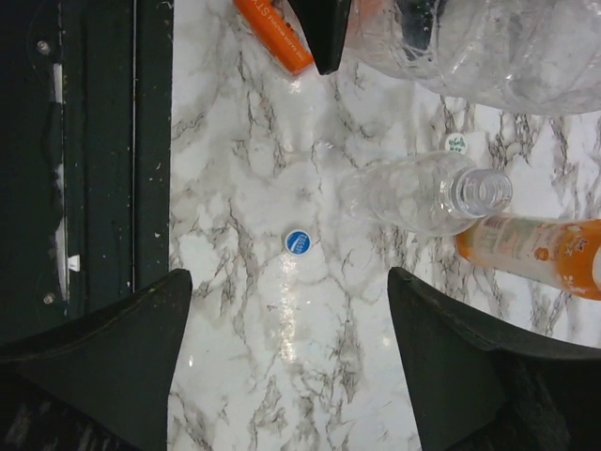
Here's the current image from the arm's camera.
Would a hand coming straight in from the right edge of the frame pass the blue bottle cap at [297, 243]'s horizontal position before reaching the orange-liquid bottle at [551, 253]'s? no
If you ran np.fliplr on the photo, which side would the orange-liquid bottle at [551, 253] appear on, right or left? left
